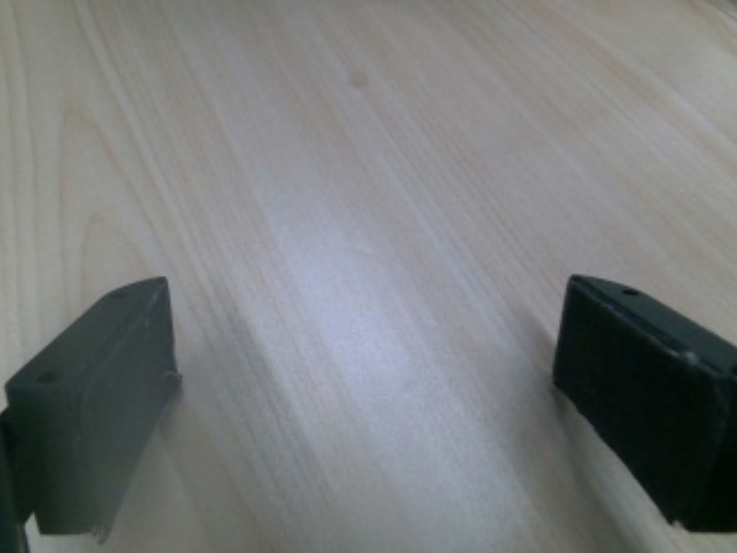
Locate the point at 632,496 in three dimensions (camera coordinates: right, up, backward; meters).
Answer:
(0.048, -0.040, -0.096)

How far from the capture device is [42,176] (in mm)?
121

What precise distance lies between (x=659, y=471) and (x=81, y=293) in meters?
0.112

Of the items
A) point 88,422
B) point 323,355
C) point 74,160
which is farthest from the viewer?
point 74,160

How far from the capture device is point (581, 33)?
16.2 centimetres

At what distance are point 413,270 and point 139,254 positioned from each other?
0.209 feet

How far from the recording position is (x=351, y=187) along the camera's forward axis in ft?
0.413

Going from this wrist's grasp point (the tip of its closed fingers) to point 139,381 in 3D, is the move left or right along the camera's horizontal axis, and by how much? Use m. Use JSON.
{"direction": "left", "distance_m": 0.033}

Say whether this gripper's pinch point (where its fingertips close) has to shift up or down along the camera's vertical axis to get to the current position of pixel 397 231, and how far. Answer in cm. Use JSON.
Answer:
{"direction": "up", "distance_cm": 1.9}

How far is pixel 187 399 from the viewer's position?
0.097 m

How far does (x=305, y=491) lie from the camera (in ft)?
0.298

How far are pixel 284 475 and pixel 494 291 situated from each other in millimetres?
60

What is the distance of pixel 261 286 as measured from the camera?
11.0 centimetres

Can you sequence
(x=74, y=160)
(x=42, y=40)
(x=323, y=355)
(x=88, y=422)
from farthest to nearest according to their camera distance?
(x=42, y=40) → (x=74, y=160) → (x=323, y=355) → (x=88, y=422)

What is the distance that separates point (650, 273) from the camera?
0.394 ft

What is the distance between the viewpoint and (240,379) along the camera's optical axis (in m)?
0.100

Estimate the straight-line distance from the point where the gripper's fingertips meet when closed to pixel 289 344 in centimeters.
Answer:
1.8

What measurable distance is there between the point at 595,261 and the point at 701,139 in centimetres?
5.4

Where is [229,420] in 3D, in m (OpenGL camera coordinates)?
(-0.027, -0.028, -0.096)

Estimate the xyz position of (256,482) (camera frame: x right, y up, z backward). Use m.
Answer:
(-0.021, -0.038, -0.091)

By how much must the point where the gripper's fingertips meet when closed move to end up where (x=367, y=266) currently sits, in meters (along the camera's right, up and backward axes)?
(0.001, 0.011, -0.002)

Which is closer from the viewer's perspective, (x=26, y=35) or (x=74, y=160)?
(x=74, y=160)

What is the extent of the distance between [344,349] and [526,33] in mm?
119

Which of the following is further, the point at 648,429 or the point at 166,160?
the point at 166,160

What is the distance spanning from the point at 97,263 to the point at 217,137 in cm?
4.6

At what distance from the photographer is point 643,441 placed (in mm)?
75

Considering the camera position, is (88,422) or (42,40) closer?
(88,422)
